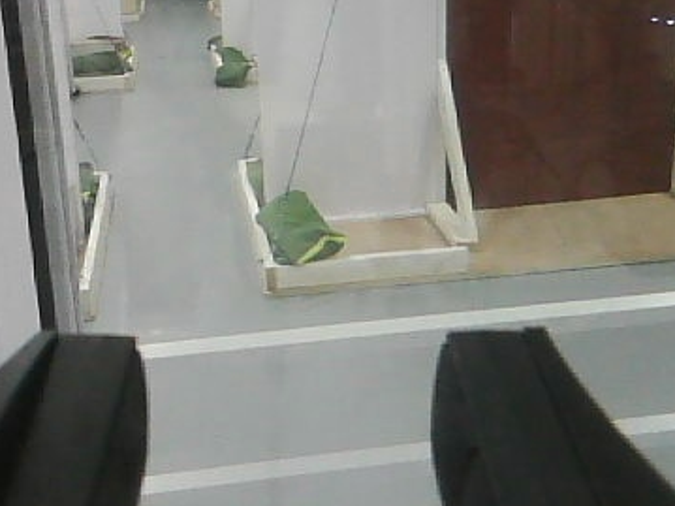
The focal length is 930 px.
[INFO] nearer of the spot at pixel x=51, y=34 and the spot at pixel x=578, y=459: spot at pixel x=578, y=459
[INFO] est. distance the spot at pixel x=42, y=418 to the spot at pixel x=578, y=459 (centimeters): 5
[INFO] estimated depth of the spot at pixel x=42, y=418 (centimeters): 10
